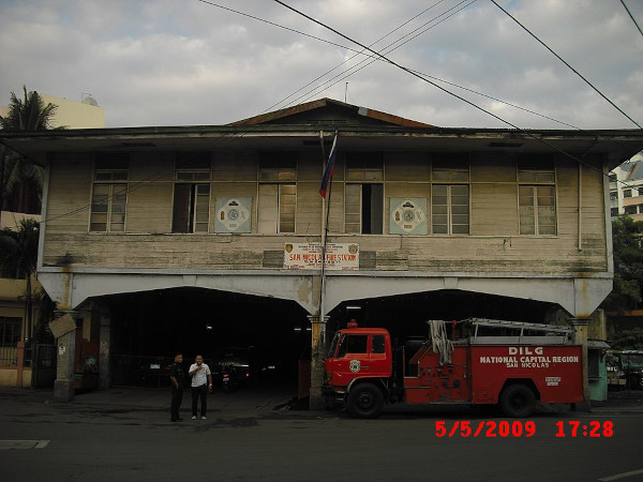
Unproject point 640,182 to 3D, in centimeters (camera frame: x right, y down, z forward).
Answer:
(3677, -674, 7425)

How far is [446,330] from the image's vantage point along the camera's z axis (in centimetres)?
1670

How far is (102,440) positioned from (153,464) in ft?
9.06

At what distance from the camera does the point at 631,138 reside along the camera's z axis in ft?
59.3

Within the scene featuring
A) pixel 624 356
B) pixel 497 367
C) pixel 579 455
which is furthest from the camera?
pixel 624 356

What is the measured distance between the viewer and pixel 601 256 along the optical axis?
61.4ft

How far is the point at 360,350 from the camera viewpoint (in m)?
16.2

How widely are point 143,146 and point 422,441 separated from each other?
12.4 metres

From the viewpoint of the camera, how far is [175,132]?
60.8 feet

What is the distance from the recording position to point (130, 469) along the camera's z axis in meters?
8.97

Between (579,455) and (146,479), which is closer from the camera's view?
(146,479)

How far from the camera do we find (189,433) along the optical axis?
1313 cm

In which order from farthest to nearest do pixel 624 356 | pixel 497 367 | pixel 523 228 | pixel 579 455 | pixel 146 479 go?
pixel 624 356 > pixel 523 228 > pixel 497 367 > pixel 579 455 > pixel 146 479

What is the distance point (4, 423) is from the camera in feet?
45.5

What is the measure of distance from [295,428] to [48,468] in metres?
5.96

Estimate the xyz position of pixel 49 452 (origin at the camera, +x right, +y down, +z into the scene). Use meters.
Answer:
(-4.33, 3.37, 10.26)

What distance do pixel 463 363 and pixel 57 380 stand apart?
11745mm

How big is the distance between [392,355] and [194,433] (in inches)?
221

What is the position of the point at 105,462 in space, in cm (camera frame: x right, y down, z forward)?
(-319, 327, 952)

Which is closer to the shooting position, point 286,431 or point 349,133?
point 286,431

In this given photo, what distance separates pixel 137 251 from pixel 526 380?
1156cm

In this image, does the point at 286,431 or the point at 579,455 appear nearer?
the point at 579,455

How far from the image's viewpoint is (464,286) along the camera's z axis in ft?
61.0
